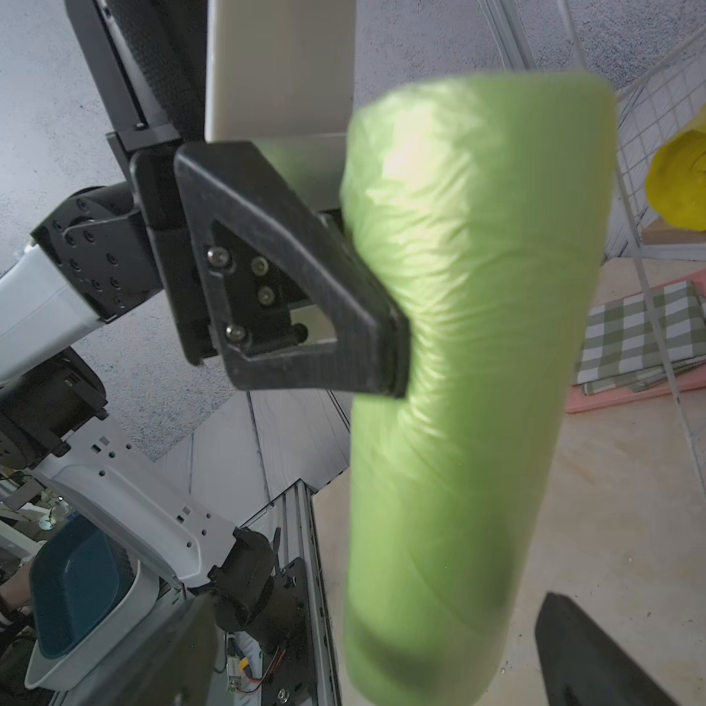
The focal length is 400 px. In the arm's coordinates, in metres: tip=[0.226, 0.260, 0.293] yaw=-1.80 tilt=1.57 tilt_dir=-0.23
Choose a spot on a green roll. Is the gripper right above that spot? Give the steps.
Green roll: at (476, 194)
Where the gripper would land: (381, 605)
Gap right in the image ≈ 0.055 m
Gap up in the image ≈ -0.005 m, after correcting for the viewing angle (in raw pixels, the point is above the landing spot)
Image right, in the arm's axes = (cos(yaw), sin(yaw)) = (cos(-1.80), sin(-1.80)) = (-0.227, -0.974)
Image up, in the arm's axes = (-sin(yaw), cos(yaw)) = (0.974, -0.227)
Move = gap right × image right + gap up × image up = 0.055 × (-0.227, -0.974) + (-0.005) × (0.974, -0.227) = (-0.017, -0.052) m
Target = tip + move = (0.226, 0.260) + (-0.017, -0.052) = (0.209, 0.208) m
Length of the move = √((-0.017)² + (-0.052)²) = 0.055 m
Lined up (within 0.02 m)? 0.055 ≥ 0.02, so no
